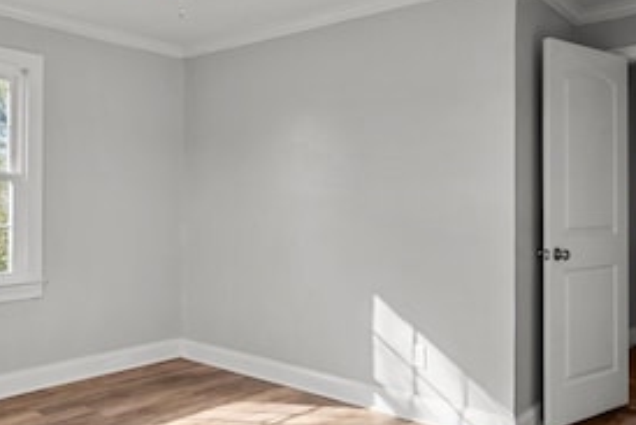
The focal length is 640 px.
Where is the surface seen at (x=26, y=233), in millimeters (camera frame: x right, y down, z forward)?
(-1894, 136, 3880)

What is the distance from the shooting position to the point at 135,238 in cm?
463

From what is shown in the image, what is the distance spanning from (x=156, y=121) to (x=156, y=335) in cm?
165

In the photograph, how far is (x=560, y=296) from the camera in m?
3.74

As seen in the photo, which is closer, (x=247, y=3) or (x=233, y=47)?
(x=247, y=3)

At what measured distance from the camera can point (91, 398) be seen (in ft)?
12.6

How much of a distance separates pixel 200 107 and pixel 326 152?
125 cm

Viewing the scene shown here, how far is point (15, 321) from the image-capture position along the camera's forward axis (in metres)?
3.82

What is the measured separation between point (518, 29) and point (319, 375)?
237 cm

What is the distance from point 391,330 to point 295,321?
0.73 metres

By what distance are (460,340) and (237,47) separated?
8.30ft

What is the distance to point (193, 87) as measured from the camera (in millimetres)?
4931

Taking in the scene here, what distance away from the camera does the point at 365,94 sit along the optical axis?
401 centimetres

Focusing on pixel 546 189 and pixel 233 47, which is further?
pixel 233 47

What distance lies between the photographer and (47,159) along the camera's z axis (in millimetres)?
3998

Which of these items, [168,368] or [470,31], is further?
[168,368]

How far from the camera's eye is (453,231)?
3696mm

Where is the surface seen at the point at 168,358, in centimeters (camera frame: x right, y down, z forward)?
(-119, 114, 485)

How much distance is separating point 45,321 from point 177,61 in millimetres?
2249

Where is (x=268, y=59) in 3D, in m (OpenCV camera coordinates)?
(-0.38, -1.08, 4.47)

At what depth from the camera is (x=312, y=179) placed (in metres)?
4.26
